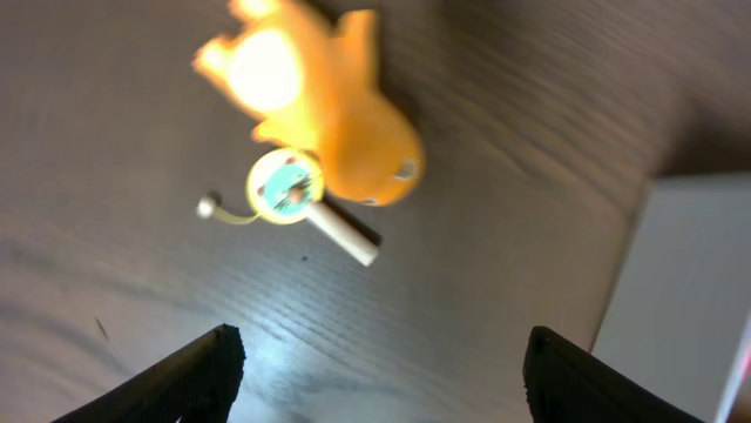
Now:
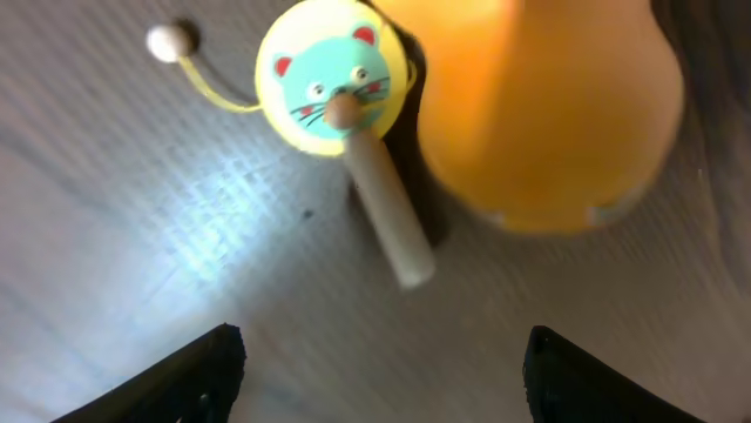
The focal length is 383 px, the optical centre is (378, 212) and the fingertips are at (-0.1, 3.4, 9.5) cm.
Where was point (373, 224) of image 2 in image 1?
[335, 241]
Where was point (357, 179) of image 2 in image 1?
[317, 223]
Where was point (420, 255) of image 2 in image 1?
[365, 246]
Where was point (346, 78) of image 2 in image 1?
[292, 181]
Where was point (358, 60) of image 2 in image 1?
[294, 171]
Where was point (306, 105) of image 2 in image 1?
[279, 202]
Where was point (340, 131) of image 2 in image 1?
[299, 205]
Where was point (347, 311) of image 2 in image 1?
[350, 304]
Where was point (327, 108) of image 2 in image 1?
[289, 198]
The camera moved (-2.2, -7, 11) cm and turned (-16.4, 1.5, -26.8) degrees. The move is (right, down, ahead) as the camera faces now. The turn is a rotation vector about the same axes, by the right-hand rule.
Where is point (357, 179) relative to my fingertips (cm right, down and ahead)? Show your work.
Match in image 1: (317, 223)
Lens distortion: small
Corrected for the turn = (317, 223) rotated by (16.4, -1.5, 26.8) degrees = (332, 82)
Disparity in y = 82 - 179 = -97 px
Pixels from centre = 82 - 212 = -130 px
Depth = (focal length · move down - pixels from centre · move ahead) / disparity = (383 · (-7) - (-130) · 11) / (-97) = (-2681 - (-1430)) / (-97) = -1251 / (-97) = 12.9 cm
Right of the camera = (x - centre x) · depth / focal length = (357 - 378) · 12.9 / 383 = -0.7 cm
Down from the camera = (y - centre y) · depth / focal length = (179 - 212) · 12.9 / 383 = -1.1 cm
Offset = (right, down, depth) - fingertips = (-0.7, -1.1, 12.9) - (-0.1, 3.4, 9.5) = (-0.6, -4.5, 3.4) cm
Between the fingers? no
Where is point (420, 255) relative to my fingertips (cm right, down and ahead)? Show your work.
Match in image 1: (365, 246)
Lens distortion: small
Corrected for the turn = (365, 246) rotated by (16.4, -1.5, 26.8) degrees = (366, 127)
Disparity in y = 127 - 255 = -128 px
Pixels from centre = 127 - 212 = -85 px
Depth = (focal length · move down - pixels from centre · move ahead) / disparity = (383 · (-7) - (-85) · 11) / (-128) = (-2681 - (-935)) / (-128) = -1746 / (-128) = 13.6 cm
Right of the camera = (x - centre x) · depth / focal length = (420 - 378) · 13.6 / 383 = 1.5 cm
Down from the camera = (y - centre y) · depth / focal length = (255 - 212) · 13.6 / 383 = 1.5 cm
Offset = (right, down, depth) - fingertips = (1.5, 1.5, 13.6) - (-0.1, 3.4, 9.5) = (1.6, -1.9, 4.1) cm
Between the fingers? no
